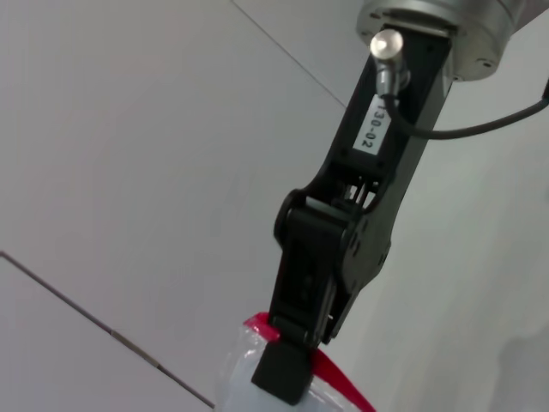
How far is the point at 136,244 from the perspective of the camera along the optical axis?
1.376 ft

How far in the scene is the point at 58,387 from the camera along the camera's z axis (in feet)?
1.181

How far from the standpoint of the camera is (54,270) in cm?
38.2

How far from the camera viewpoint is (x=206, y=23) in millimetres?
525

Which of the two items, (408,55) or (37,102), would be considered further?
(37,102)

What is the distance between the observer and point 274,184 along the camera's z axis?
507 mm

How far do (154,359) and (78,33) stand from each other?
28.1cm

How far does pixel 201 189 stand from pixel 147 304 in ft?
0.369

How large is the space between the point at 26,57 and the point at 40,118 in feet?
0.176

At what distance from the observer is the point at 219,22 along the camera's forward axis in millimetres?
534

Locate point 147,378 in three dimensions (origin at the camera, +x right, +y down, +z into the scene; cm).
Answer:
(-9.0, 12.7, 39.4)

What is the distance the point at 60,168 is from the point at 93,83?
0.278 feet

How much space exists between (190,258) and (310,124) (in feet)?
0.683

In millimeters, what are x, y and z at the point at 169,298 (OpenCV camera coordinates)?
(-80, 72, 421)

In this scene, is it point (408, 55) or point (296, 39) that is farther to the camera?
point (296, 39)

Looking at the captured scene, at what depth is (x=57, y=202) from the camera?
1.305 feet

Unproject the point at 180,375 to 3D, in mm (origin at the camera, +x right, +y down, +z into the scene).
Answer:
(-68, 130, 408)

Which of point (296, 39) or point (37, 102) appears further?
point (296, 39)

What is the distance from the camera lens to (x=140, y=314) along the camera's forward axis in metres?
0.405

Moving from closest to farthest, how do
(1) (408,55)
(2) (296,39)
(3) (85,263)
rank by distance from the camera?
1. (1) (408,55)
2. (3) (85,263)
3. (2) (296,39)

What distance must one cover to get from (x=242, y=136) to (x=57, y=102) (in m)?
0.166

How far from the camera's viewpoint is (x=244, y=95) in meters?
0.522

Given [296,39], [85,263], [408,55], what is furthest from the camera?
[296,39]
